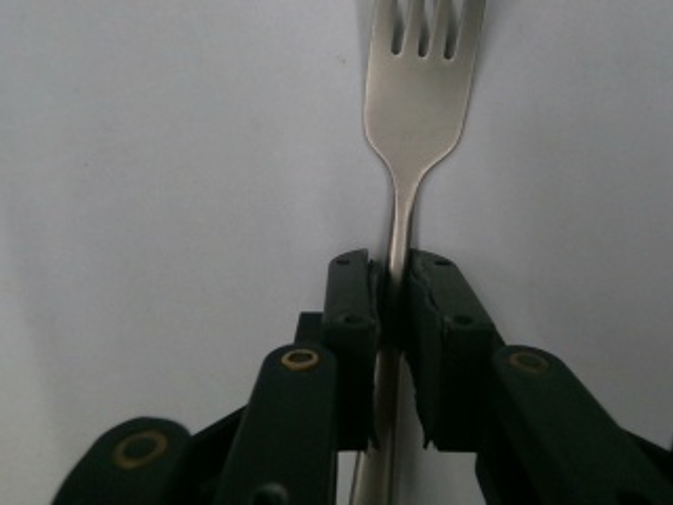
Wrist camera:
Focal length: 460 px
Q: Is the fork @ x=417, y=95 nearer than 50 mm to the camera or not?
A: nope
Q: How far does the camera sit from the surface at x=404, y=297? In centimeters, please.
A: 8.9 cm
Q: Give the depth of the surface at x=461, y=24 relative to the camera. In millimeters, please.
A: 85 mm
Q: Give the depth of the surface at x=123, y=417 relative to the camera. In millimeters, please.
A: 114 mm
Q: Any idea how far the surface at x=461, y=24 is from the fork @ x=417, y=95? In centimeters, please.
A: 1.6 cm
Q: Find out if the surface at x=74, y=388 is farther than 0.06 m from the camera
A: yep
